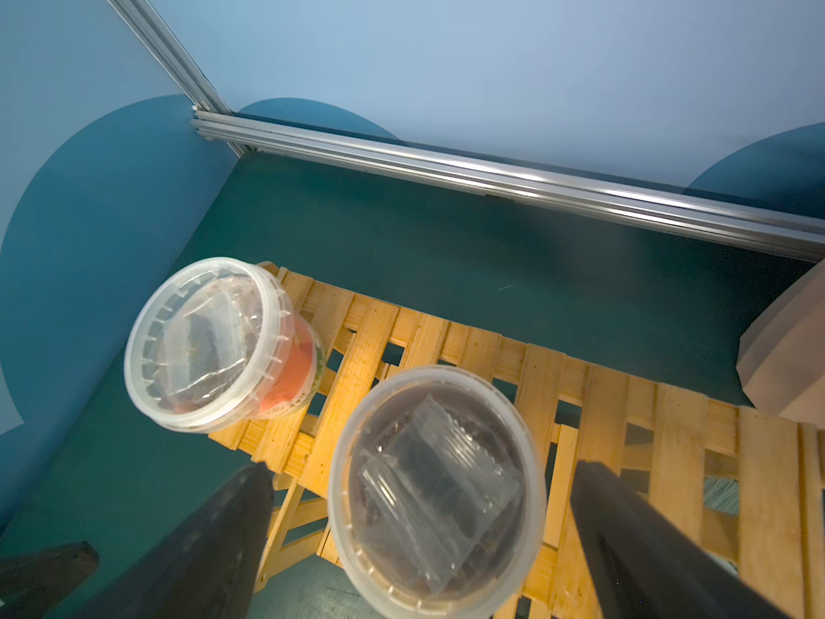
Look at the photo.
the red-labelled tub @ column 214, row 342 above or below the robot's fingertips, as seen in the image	Above.
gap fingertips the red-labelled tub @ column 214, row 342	4.1 inches.
